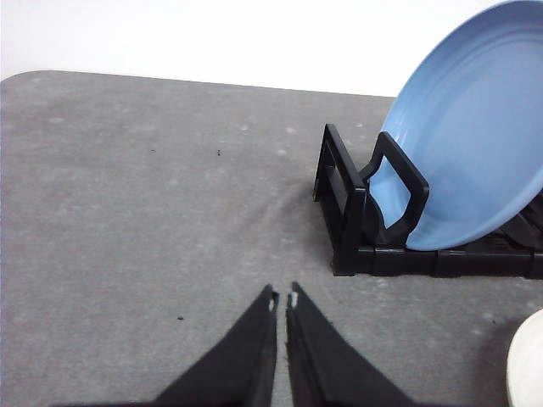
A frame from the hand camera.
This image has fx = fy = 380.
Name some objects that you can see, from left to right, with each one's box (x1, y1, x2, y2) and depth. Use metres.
- black dish rack: [313, 124, 543, 279]; 0.312 m
- light blue plate: [370, 1, 543, 250]; 0.317 m

